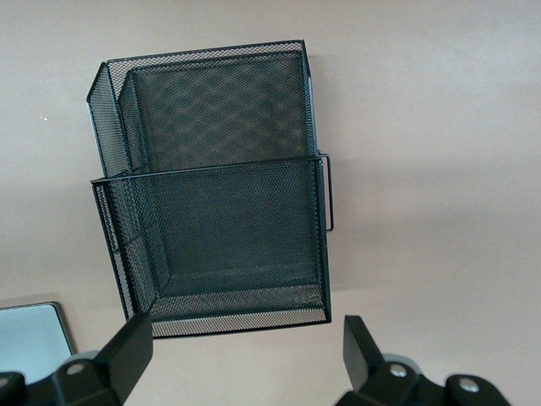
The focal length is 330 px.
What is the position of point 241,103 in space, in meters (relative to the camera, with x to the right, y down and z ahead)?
(-0.045, -0.146, 0.473)

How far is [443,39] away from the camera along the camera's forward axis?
0.452m

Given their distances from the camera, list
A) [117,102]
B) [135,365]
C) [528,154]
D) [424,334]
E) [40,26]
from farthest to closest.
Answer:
[424,334] > [528,154] > [40,26] > [117,102] > [135,365]

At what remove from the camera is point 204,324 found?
40.2 cm

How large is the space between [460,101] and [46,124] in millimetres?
611

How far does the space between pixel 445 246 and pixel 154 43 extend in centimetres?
54.1

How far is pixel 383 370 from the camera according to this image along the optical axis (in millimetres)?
106

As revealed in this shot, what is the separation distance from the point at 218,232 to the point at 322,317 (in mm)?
210

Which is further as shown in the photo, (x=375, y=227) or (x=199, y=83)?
(x=375, y=227)

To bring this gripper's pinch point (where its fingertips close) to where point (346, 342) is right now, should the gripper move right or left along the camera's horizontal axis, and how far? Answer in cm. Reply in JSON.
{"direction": "right", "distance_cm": 4.3}

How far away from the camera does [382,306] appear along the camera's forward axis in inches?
21.99

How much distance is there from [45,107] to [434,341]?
738 mm

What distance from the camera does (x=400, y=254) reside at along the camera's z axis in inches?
21.00

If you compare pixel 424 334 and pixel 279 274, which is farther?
pixel 424 334

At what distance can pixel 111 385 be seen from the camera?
0.365 feet

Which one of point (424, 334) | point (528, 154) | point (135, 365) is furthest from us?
point (424, 334)

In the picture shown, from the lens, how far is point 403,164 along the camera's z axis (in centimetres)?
49.6

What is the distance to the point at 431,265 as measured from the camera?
1.768 ft

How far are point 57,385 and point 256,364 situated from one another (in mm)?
544

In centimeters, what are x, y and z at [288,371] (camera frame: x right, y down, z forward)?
(2.9, 30.5, 59.2)

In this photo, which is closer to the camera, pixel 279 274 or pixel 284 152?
pixel 284 152

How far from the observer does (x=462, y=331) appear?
572mm

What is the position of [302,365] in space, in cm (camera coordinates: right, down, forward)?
(5.4, 29.2, 58.9)

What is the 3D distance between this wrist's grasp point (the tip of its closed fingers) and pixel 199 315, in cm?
27.3

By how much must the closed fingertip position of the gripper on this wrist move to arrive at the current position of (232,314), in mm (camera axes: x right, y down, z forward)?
(-39, 78, 247)

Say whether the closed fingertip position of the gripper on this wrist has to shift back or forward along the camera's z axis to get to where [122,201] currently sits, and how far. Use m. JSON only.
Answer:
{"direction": "forward", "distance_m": 0.232}

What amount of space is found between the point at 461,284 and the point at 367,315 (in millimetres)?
165
